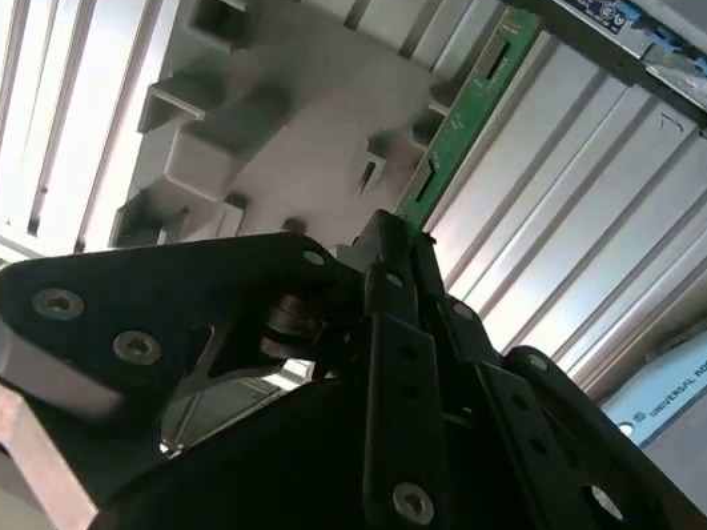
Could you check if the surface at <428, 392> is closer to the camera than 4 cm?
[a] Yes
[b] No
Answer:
b
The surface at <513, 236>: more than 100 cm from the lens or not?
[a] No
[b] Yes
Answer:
a
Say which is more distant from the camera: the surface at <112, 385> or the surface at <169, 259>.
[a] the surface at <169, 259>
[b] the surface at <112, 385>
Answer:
a
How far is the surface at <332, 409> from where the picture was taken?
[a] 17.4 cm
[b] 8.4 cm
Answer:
b
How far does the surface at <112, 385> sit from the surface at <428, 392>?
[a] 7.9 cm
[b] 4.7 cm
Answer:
b
